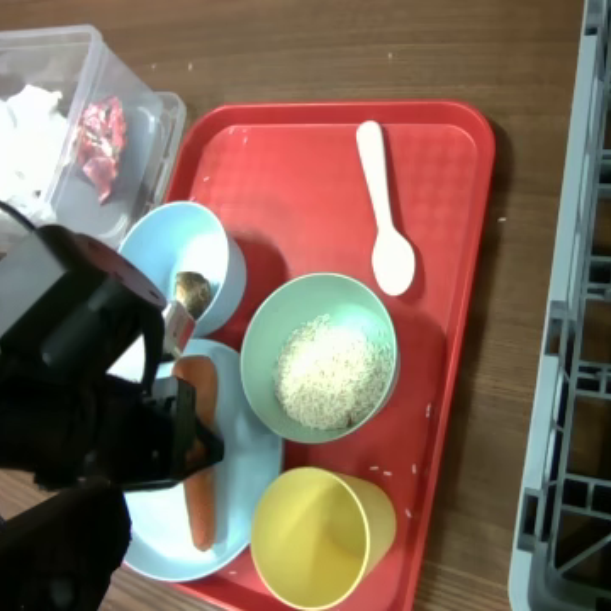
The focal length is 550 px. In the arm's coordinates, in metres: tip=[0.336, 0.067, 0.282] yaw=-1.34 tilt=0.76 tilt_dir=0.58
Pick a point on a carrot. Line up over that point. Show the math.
Carrot: at (201, 503)
Where the gripper would land: (518, 475)
Offset right in the picture ≈ -0.222 m
Offset up in the picture ≈ -0.023 m
Picture right, in the arm's axes = (cos(yaw), sin(yaw)) = (cos(-1.34), sin(-1.34)) = (0.229, -0.973)
Picture up, in the arm's axes = (-sin(yaw), cos(yaw)) = (0.973, 0.229)
Move = offset right × picture right + offset up × picture up = -0.222 × (0.229, -0.973) + (-0.023) × (0.973, 0.229) = (-0.073, 0.211) m
Goal = tip + move = (0.336, 0.067) + (-0.073, 0.211) = (0.263, 0.278) m
Length of the move = √((-0.073)² + 0.211²) = 0.223 m
Lined up before the move (within 0.02 m)? 0.223 ≥ 0.02, so no
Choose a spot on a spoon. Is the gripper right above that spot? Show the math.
Spoon: at (392, 252)
Where the gripper would land: (518, 475)
Offset right in the picture ≈ -0.084 m
Offset up in the picture ≈ 0.163 m
Picture right, in the arm's axes = (cos(yaw), sin(yaw)) = (cos(-1.34), sin(-1.34)) = (0.229, -0.973)
Picture up, in the arm's axes = (-sin(yaw), cos(yaw)) = (0.973, 0.229)
Move = offset right × picture right + offset up × picture up = -0.084 × (0.229, -0.973) + 0.163 × (0.973, 0.229) = (0.139, 0.119) m
Goal = tip + move = (0.336, 0.067) + (0.139, 0.119) = (0.475, 0.186) m
Length of the move = √(0.139² + 0.119²) = 0.183 m
Lined up (within 0.02 m)? 0.183 ≥ 0.02, so no
